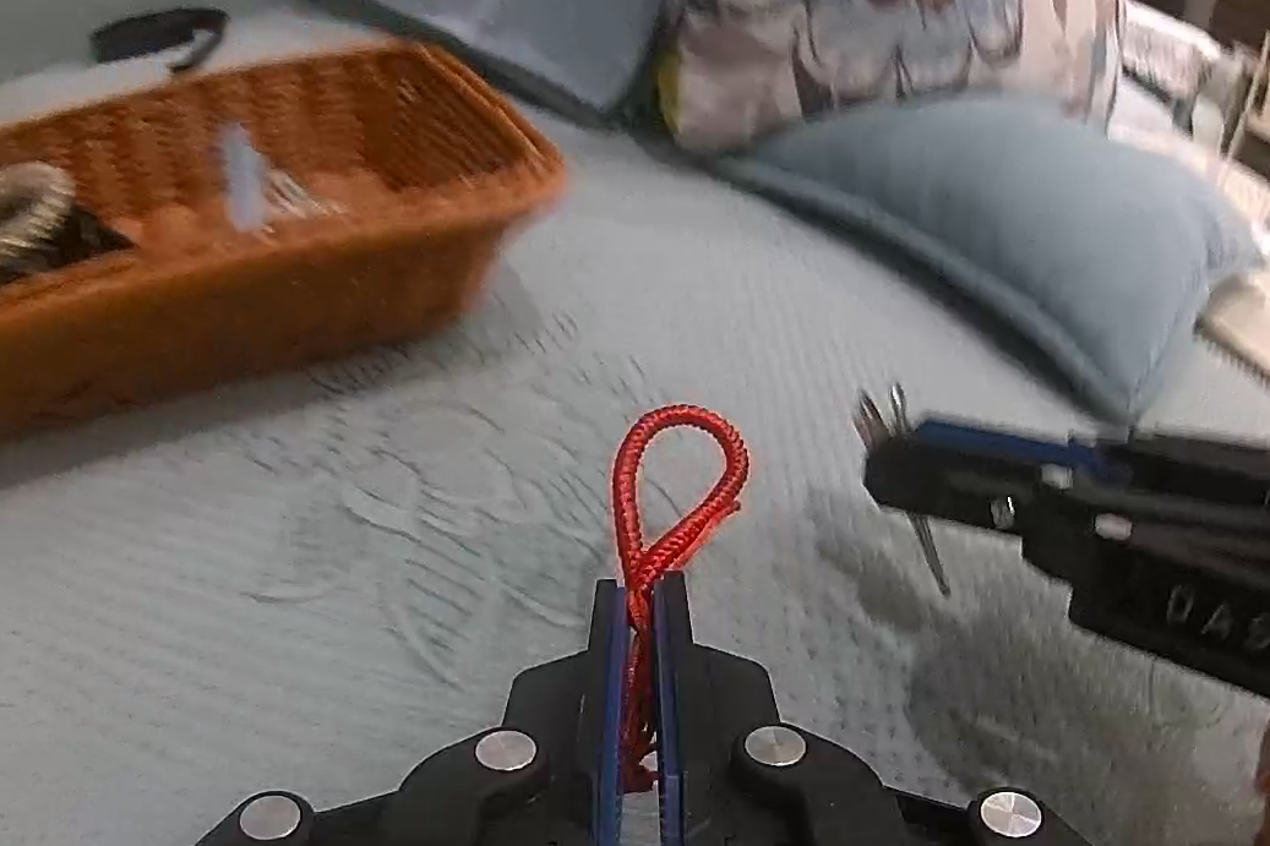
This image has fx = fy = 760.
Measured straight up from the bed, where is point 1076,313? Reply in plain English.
Its height is 1.6 centimetres.
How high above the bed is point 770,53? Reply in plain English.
It's 7.3 centimetres up.
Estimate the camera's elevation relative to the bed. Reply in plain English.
It's 14.7 centimetres up.
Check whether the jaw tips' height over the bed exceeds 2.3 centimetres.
yes
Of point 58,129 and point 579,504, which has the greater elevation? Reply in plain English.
It's point 58,129.
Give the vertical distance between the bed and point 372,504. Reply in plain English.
Its height is 0.0 centimetres.
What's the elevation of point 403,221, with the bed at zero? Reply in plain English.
Its height is 6.0 centimetres.
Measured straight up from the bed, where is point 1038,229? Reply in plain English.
It's 3.8 centimetres up.
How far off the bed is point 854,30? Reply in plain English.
Its height is 9.6 centimetres.
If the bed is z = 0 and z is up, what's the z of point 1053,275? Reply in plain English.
Its height is 2.5 centimetres.
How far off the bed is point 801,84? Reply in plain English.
Its height is 5.9 centimetres.
